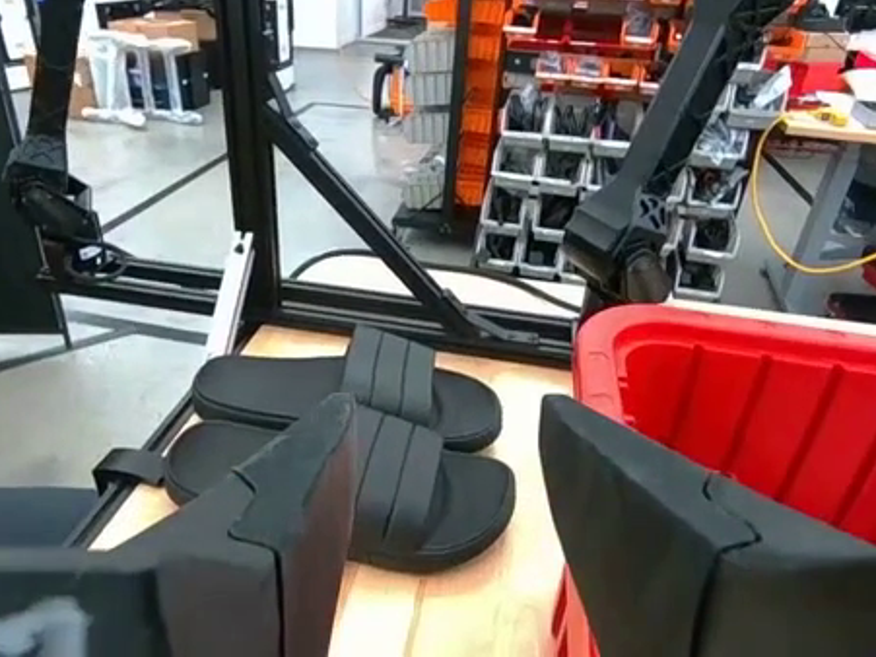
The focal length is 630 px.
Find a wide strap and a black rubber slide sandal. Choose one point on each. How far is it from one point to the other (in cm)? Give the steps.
Wide strap: pixel (389, 364), depth ~ 52.1 cm
Black rubber slide sandal: pixel (255, 391), depth ~ 53.0 cm
Gap across the image ~ 11.5 cm
Depth gap = 53.0 - 52.1 = 0.9 cm
Distance = sqrt(gap across the image**2 + depth gap**2) = sqrt(11.5**2 + 0.9**2) = 11.5 cm
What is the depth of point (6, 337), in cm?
209.9
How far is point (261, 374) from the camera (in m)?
0.552
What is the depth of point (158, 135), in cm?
410.7
